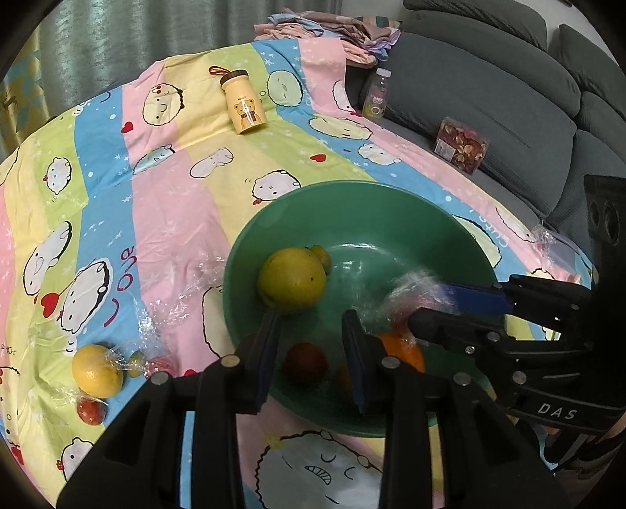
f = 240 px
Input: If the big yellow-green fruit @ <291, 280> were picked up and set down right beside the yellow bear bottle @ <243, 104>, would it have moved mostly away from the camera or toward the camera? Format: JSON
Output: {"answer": "away from the camera"}
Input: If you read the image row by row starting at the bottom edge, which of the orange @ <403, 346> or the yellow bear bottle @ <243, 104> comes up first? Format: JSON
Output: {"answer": "the orange"}
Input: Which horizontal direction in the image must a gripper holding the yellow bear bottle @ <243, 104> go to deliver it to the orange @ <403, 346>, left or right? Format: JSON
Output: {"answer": "right"}
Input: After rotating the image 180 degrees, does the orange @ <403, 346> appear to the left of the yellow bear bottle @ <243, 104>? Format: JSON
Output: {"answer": "yes"}
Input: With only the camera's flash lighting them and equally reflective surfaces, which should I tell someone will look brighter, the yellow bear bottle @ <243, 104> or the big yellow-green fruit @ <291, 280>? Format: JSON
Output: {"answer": "the big yellow-green fruit"}
